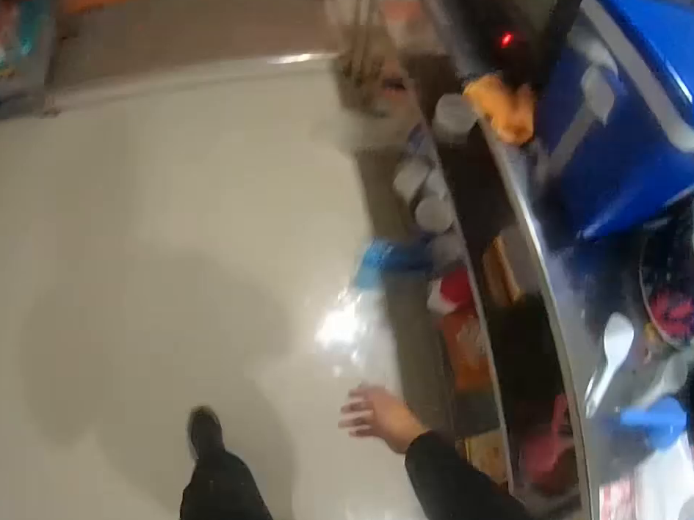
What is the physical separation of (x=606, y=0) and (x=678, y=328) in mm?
598

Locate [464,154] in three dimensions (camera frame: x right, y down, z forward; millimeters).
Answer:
(330, -284, 1192)

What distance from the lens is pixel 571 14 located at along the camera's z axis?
0.650 metres

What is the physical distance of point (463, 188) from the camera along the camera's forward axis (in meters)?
1.191

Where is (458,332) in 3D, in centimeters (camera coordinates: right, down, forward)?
(37.1, 23.9, 143.8)

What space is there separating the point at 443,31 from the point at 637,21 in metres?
0.609

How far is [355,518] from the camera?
138.8cm

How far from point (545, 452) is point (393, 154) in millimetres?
1189

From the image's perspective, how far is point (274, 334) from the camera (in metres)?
1.765

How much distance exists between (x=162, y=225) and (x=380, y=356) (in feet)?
3.504

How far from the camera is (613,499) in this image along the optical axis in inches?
23.88

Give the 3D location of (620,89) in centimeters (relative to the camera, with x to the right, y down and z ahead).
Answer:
(44.0, -25.3, 57.4)

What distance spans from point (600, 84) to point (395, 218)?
1061 millimetres

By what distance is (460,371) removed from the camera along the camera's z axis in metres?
1.438

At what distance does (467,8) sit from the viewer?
979 mm

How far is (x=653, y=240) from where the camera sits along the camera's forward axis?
2.260 feet

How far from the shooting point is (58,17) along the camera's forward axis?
1451 mm
